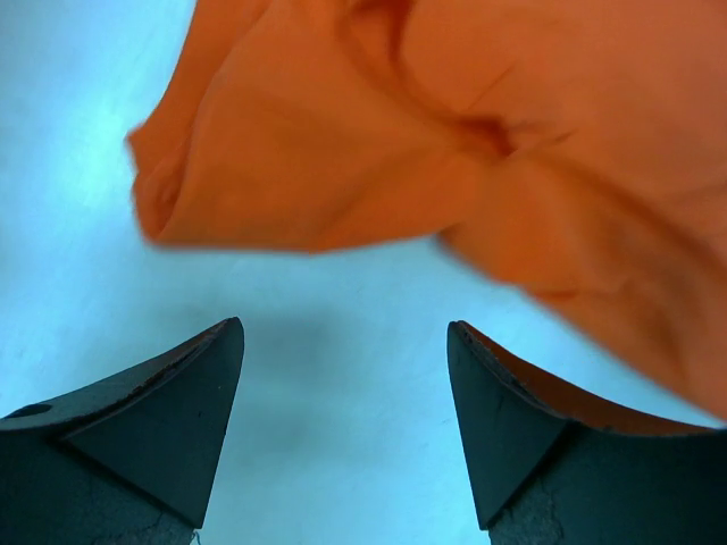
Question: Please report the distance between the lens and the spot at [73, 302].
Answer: The spot at [73, 302] sits about 18.1 cm away.

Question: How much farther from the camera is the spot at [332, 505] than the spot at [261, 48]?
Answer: The spot at [332, 505] sits 5.0 cm further back.

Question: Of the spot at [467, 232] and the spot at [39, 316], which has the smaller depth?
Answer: Should be the spot at [39, 316].

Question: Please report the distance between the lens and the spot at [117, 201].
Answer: Its depth is about 18.6 cm.

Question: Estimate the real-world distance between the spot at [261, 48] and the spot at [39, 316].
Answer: 14.3 cm or so.

